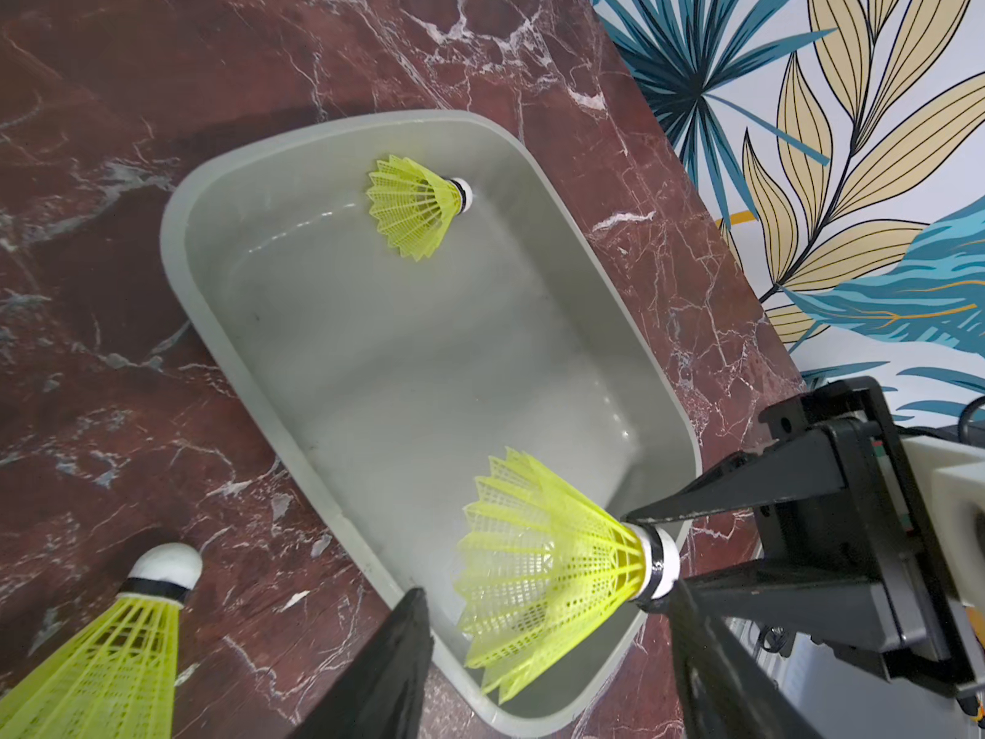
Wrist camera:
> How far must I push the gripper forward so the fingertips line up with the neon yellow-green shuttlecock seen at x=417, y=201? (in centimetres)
About 26.5 cm.
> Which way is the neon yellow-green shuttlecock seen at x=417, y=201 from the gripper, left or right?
Going by the photo, left.
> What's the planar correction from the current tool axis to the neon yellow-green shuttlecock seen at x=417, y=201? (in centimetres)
It's 9.8 cm left and 5.2 cm up.
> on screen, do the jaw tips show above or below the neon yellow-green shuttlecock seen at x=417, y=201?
The jaw tips appear below the neon yellow-green shuttlecock seen at x=417, y=201 in the photo.
